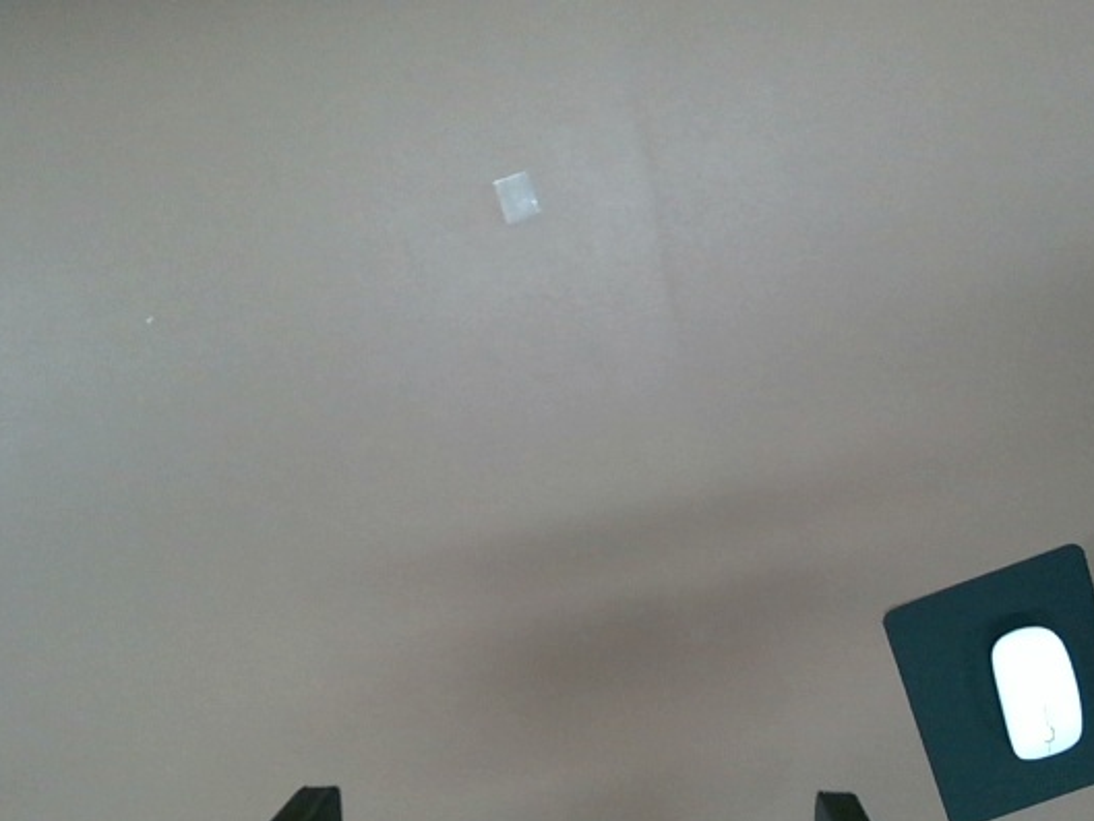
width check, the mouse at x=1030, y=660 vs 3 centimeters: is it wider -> Yes.
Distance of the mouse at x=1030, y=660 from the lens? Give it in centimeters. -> 61.7 centimeters.
